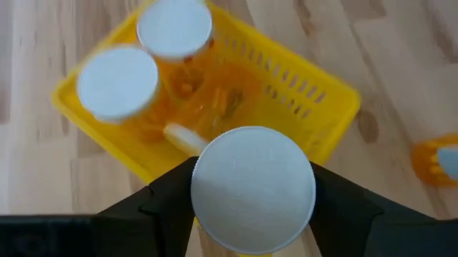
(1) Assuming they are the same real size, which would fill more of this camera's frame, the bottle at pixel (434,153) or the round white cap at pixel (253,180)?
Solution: the round white cap
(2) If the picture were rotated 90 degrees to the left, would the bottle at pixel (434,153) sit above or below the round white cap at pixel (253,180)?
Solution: above
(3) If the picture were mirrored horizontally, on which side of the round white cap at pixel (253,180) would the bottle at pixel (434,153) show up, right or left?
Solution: left
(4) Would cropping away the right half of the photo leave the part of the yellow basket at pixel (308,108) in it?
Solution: no
